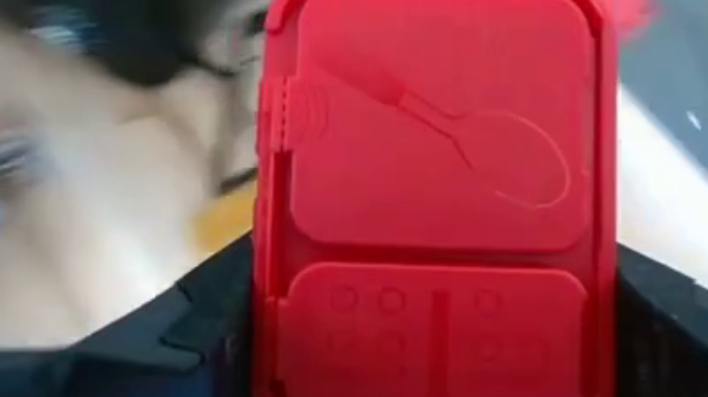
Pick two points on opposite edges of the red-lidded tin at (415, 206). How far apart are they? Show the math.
True span ≈ 4.8 cm
Opposite edges: (256, 204), (615, 210)
Span in pixels = √((615 - 256)² + (210 - 204)²) = 359 px
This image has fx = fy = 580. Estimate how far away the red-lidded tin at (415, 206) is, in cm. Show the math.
Distance from the camera = focal length × true span / span in pixels = 580 × 4.8 / 359 = 7.8 cm
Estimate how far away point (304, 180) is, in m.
0.077
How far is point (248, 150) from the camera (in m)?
0.418
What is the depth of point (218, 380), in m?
0.062
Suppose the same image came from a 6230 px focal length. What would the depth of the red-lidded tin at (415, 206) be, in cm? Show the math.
Distance from the camera = focal length × true span / span in pixels = 6230 × 4.8 / 359 = 83.3 cm
